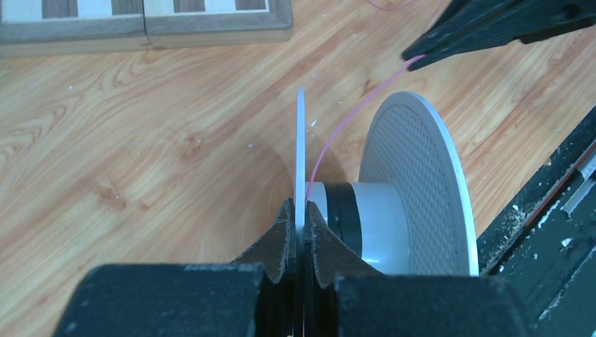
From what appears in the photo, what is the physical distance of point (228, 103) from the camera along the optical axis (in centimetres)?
31.4

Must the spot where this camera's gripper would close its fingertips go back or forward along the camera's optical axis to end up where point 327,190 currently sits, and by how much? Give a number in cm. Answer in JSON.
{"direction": "forward", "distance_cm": 3.5}

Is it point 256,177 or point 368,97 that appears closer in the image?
point 256,177

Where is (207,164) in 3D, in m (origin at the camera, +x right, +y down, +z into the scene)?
(-0.095, -0.007, 0.302)

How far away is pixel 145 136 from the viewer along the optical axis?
11.73 inches

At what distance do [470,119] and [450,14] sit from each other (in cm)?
18.3

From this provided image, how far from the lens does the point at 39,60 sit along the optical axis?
0.969ft

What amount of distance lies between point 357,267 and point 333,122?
263mm

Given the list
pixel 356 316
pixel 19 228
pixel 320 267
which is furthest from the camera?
pixel 19 228

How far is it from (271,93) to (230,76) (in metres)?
0.046

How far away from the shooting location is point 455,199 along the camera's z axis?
0.121 m

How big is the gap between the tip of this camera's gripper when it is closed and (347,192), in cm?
4.3

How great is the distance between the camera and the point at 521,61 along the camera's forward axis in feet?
1.209

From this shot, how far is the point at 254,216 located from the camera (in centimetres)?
30.0

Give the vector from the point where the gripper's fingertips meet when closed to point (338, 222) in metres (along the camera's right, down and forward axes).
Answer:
(0.021, 0.012, 0.021)

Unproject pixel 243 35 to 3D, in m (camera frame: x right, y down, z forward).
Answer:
(-0.062, -0.140, 0.311)

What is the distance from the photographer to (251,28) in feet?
0.996

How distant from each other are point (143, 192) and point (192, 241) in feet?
0.221

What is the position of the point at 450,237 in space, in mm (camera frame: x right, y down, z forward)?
(60, 27, 124)

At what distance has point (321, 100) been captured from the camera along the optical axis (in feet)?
1.073

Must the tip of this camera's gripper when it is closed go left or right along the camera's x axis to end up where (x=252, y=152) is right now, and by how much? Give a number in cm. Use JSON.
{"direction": "left", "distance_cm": 5.0}

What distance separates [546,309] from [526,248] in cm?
6.4

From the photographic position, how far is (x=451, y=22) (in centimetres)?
17.5

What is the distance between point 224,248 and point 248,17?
229 millimetres

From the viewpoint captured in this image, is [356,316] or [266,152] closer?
[356,316]

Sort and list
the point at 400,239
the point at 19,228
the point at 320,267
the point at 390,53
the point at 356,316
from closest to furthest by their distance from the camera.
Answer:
the point at 356,316 → the point at 320,267 → the point at 400,239 → the point at 19,228 → the point at 390,53

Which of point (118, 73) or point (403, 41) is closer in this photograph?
point (118, 73)
